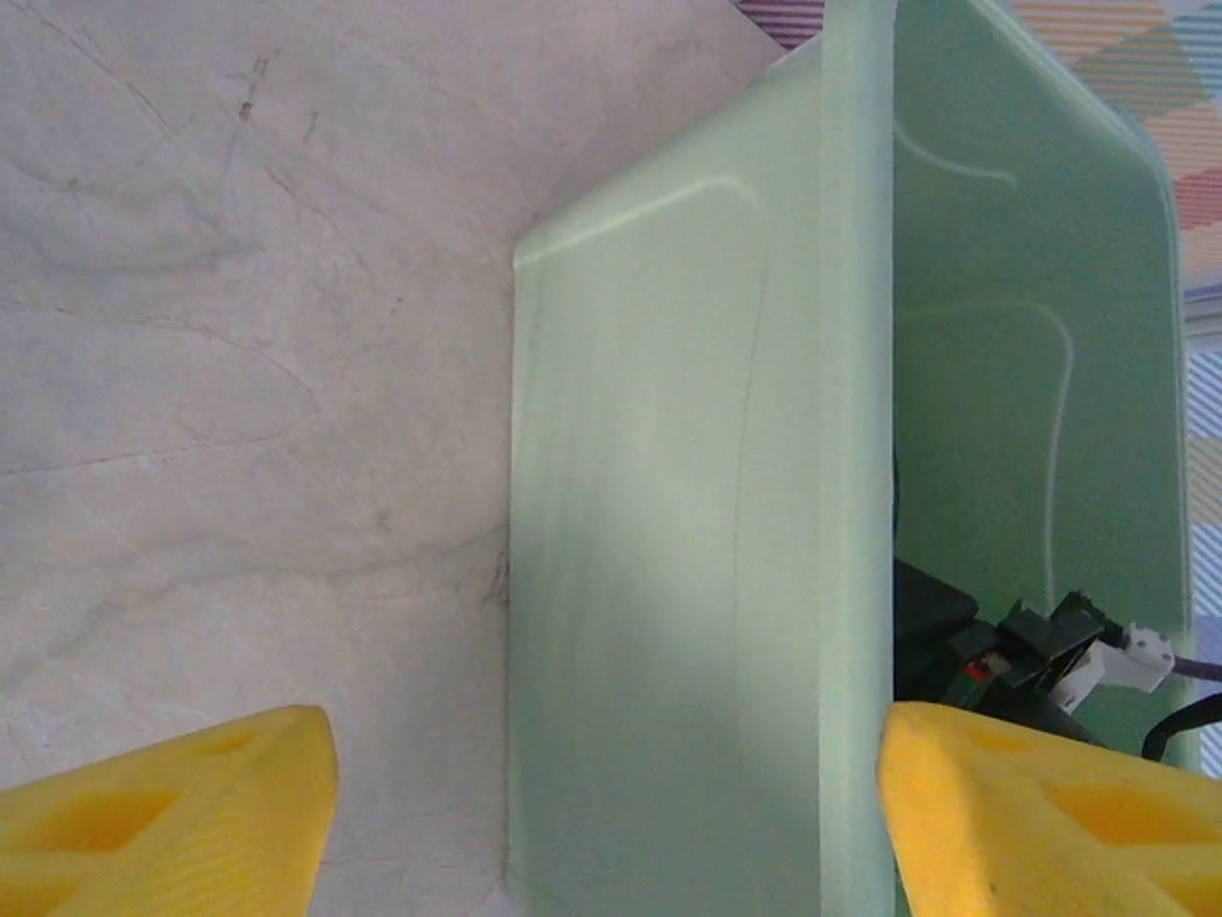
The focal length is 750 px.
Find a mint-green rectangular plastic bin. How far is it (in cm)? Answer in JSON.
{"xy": [913, 239], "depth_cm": 36.2}
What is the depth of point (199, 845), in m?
0.06
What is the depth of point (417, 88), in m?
0.31
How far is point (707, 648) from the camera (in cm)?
19.9
